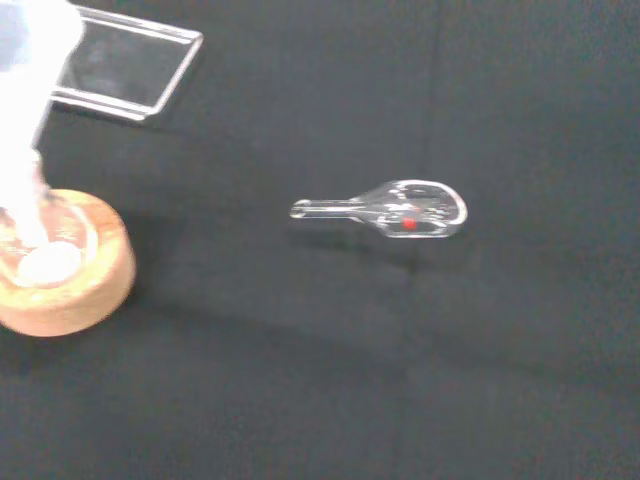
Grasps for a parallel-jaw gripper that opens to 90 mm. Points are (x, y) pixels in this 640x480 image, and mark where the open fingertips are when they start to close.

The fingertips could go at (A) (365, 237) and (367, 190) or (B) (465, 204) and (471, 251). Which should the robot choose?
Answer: A

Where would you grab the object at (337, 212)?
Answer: [[373, 186], [381, 246]]

